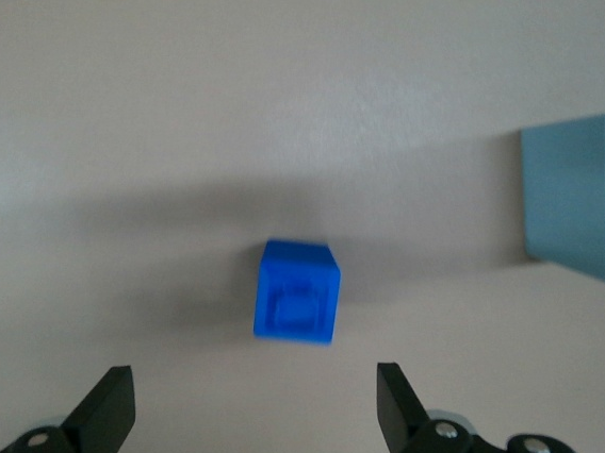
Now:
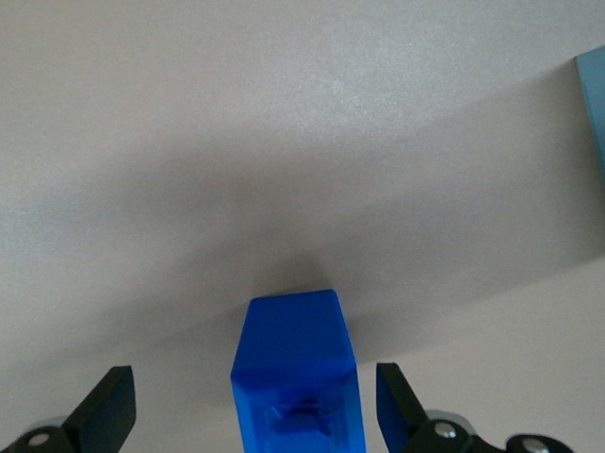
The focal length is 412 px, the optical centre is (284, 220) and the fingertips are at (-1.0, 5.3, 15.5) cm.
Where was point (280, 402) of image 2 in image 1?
[289, 285]
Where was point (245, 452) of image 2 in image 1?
[255, 320]
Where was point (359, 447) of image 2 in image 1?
[329, 331]
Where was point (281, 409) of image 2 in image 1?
[288, 288]
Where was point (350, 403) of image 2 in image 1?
[332, 297]
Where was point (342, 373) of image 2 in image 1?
[330, 275]
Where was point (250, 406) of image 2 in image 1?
[269, 283]
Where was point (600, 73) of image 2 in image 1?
[536, 144]
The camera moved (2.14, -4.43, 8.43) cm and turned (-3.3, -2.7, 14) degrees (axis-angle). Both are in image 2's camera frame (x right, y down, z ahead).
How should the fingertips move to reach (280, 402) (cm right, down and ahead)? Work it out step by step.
In image 1: (289, 285)
Lens distortion: small
Corrected for the turn = (289, 285) rotated by (3.3, 2.7, -14) degrees = (321, 256)
Parallax in y = 256 - 402 = -146 px
Pixels from centre = 256 - 220 = 36 px
Depth = (focal length * move down - pixels from centre * move ahead) / parallax = (412 * (-4.43) - 36 * 8.43) / (-146) = (-1825.16 - 303.48) / (-146) = -2128.64 / (-146) = 14.6 cm
Right of the camera = (x - centre x) * depth / focal length = (280 - 284) * 14.6 / 412 = -0.1 cm
Down from the camera = (y - centre y) * depth / focal length = (402 - 220) * 14.6 / 412 = 6.4 cm
Offset = (right, down, depth) - fingertips = (-0.1, 6.4, 14.6) - (-1.0, 5.3, 15.5) = (0.9, 1.1, -0.9) cm
If I closed now, would that point be between the fingertips? maybe
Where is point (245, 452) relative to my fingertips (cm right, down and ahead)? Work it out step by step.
In image 1: (255, 320)
Lens distortion: small
Corrected for the turn = (255, 320) rotated by (3.3, 2.7, -14) degrees = (296, 297)
Parallax in y = 297 - 452 = -155 px
Pixels from centre = 297 - 220 = 77 px
Depth = (focal length * move down - pixels from centre * move ahead) / parallax = (412 * (-4.43) - 77 * 8.43) / (-155) = (-1825.16 - 649.11) / (-155) = -2474.27 / (-155) = 16.0 cm
Right of the camera = (x - centre x) * depth / focal length = (245 - 284) * 16.0 / 412 = -1.5 cm
Down from the camera = (y - centre y) * depth / focal length = (452 - 220) * 16.0 / 412 = 9.0 cm
Offset = (right, down, depth) - fingertips = (-1.5, 9.0, 16.0) - (-1.0, 5.3, 15.5) = (-0.5, 3.7, 0.5) cm
If I closed now, would that point be between the fingertips? no
